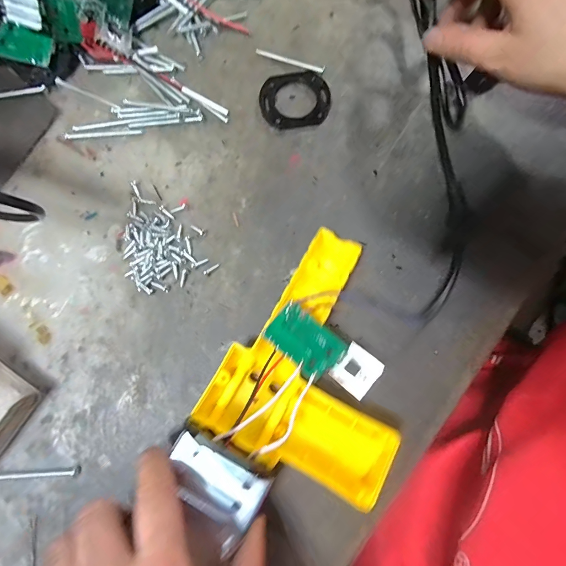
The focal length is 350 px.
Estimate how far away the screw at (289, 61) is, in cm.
29.4
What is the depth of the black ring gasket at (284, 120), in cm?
28.9
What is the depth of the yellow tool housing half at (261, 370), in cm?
23.1
